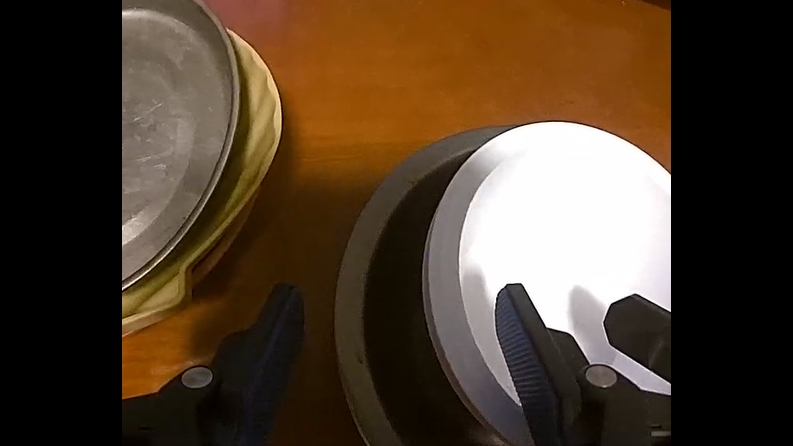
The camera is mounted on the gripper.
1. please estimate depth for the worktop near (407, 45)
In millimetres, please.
That's 228 mm.
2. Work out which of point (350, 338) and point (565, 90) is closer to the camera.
It looks like point (350, 338) is nearer.
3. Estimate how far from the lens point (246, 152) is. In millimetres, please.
132 mm, roughly.
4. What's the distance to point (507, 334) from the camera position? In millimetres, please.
I'd estimate 110 mm.
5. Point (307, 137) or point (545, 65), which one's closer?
Point (307, 137) is in front.
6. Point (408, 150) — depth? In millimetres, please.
Looks like 196 mm.
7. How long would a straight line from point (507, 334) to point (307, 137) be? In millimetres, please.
Close to 126 mm.
